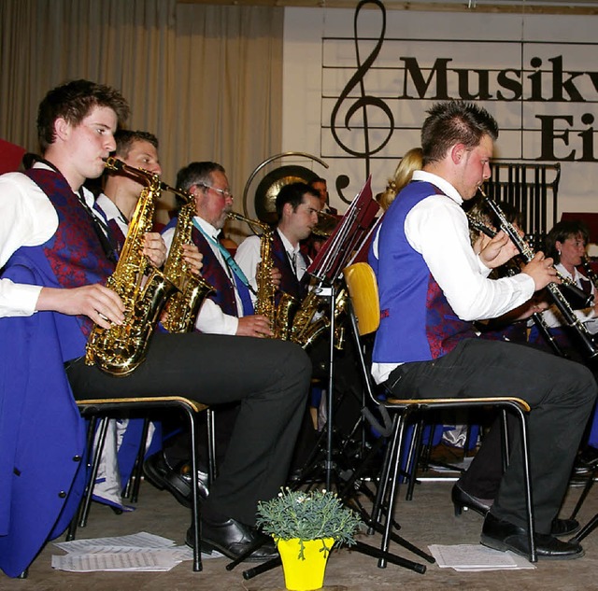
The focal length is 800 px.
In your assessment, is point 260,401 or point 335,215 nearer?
point 260,401

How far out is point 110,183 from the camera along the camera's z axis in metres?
3.62

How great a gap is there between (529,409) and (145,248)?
140 cm

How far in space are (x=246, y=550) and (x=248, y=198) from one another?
5.56m

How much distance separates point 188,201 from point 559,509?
80.8 inches

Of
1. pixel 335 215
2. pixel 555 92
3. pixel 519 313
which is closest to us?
pixel 519 313

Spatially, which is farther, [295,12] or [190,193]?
[295,12]

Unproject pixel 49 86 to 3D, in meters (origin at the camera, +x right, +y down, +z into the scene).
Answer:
(-2.45, -2.06, 7.83)

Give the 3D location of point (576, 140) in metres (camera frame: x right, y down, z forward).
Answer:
(2.74, -1.53, 7.85)

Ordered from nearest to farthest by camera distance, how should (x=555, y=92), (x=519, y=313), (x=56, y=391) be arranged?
1. (x=56, y=391)
2. (x=519, y=313)
3. (x=555, y=92)

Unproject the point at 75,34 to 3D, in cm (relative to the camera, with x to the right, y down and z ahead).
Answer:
(-219, -256, 780)

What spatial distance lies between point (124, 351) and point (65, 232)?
16.4 inches

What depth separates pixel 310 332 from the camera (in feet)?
14.4

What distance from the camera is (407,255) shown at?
8.79 feet

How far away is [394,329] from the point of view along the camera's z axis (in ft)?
8.78

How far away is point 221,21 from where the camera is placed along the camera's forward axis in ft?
25.8

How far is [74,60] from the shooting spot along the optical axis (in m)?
7.79

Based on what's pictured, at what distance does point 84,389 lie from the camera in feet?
8.12

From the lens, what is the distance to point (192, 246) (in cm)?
340

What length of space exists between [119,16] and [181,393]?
6278mm

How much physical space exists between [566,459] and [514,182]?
5455 millimetres

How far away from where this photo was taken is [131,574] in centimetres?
243

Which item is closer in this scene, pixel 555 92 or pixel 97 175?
pixel 97 175
